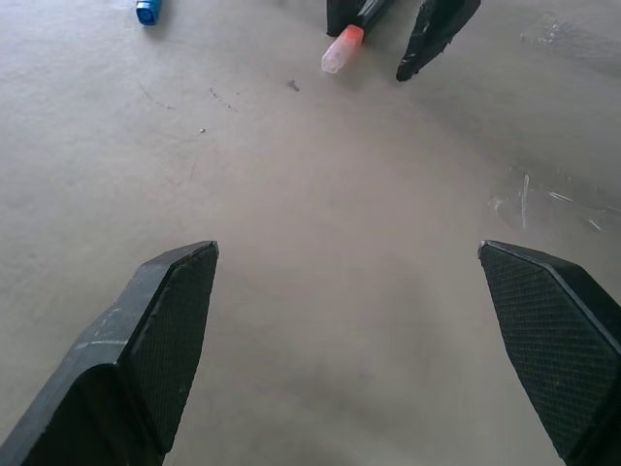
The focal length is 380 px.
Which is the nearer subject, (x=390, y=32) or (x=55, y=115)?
(x=55, y=115)

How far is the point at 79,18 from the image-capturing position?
0.181 meters

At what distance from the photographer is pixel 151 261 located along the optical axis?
7.8 centimetres

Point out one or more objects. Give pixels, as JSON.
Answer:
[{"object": "blue pen", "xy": [147, 11]}]

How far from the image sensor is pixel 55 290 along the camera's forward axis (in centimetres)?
11.1

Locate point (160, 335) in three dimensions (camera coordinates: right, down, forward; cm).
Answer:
(-2.6, 1.7, 6.6)

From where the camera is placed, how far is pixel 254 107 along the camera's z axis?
0.522ft

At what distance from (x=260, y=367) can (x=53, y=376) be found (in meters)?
0.056

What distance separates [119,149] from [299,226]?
2.93 inches

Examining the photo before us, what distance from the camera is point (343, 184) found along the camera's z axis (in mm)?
145

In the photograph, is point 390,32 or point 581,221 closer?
point 581,221

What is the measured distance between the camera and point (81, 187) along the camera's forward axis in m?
0.131

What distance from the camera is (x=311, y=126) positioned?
0.158m

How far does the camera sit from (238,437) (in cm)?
9.4

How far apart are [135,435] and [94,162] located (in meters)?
0.108

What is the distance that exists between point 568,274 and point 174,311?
0.073m

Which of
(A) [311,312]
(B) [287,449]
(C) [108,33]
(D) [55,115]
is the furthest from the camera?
(C) [108,33]

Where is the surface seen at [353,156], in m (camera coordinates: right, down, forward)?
(0.017, -0.031, 0.153)
